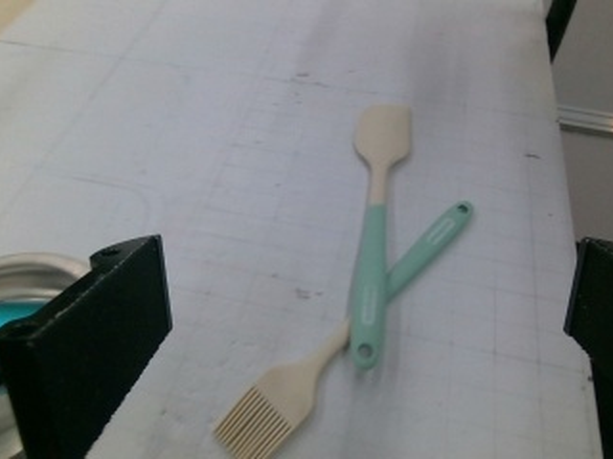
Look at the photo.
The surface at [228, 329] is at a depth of 238 mm.
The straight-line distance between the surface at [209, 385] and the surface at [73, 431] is 167 mm.
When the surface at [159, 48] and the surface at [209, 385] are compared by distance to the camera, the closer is the surface at [209, 385].
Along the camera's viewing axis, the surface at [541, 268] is 249 mm out.
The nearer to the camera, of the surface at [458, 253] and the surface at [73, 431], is the surface at [73, 431].
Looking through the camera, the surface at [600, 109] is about 1166 mm away.
